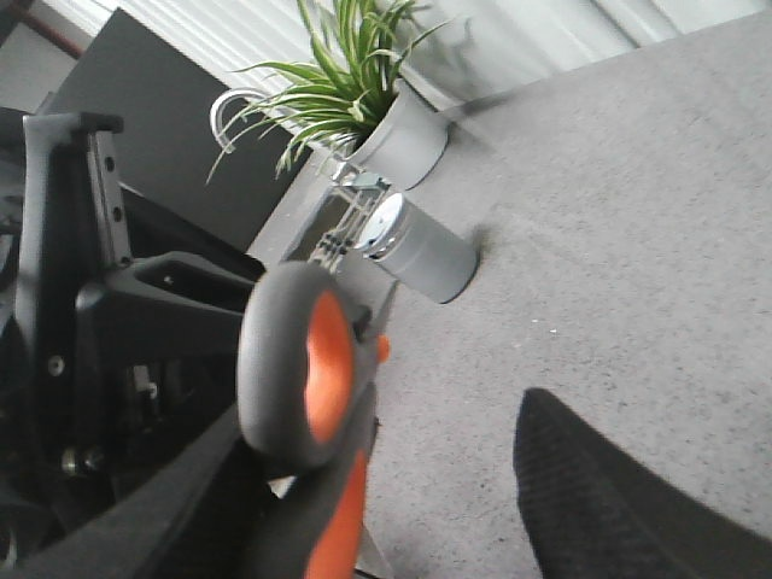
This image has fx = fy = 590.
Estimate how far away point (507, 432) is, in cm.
52.0
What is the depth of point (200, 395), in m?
0.206
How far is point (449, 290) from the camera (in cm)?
72.8
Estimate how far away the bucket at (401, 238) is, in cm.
74.1
